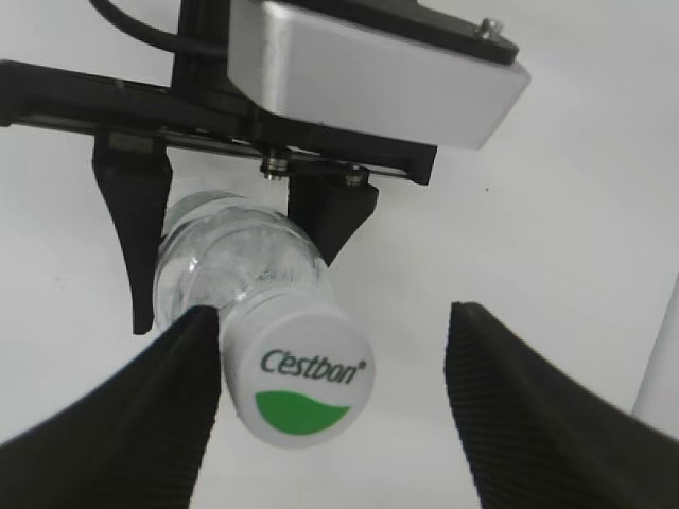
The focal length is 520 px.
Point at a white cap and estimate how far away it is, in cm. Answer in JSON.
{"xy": [298, 361], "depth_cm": 13.4}
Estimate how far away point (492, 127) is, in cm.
15.5
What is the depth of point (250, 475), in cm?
32.9
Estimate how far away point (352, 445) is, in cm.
35.0
